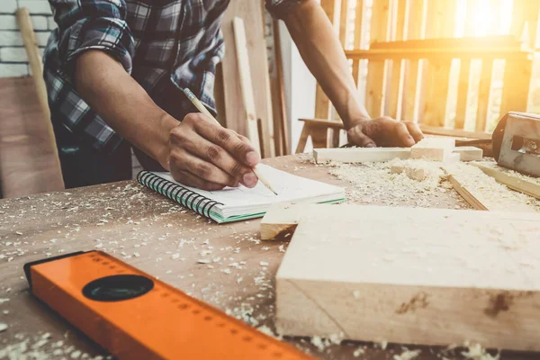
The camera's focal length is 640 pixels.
Check the length of the spiral notebook. Report lengths in centimeters. Leave out the unit.
Answer: 20.8
